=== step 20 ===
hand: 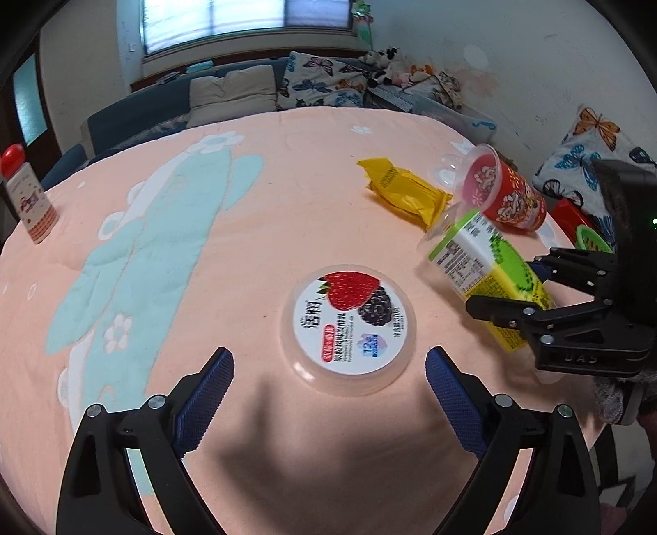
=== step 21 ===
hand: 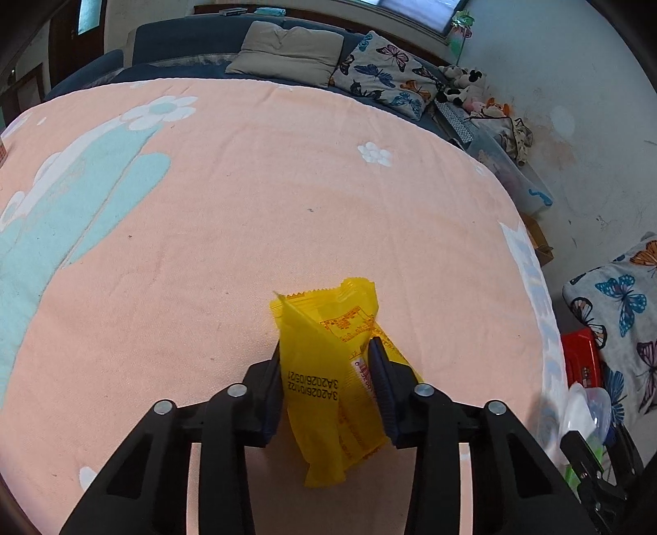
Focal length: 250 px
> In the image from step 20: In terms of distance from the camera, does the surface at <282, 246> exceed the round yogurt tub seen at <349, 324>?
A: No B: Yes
B: Yes
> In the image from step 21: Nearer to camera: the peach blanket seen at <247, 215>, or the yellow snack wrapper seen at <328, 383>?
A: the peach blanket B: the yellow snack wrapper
B: the yellow snack wrapper
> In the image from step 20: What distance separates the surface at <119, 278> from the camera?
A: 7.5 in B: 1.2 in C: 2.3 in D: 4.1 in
A: 7.5 in
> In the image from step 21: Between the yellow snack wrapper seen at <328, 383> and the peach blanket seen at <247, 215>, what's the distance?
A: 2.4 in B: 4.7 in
B: 4.7 in
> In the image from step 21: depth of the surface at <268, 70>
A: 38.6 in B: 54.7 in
A: 38.6 in
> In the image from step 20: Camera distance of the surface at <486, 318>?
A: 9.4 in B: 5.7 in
B: 5.7 in
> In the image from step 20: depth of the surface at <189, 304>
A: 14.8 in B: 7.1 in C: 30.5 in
B: 7.1 in
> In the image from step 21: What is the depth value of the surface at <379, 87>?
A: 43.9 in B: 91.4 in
A: 43.9 in
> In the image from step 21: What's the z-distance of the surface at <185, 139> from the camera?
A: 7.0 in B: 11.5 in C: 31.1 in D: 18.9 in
A: 7.0 in
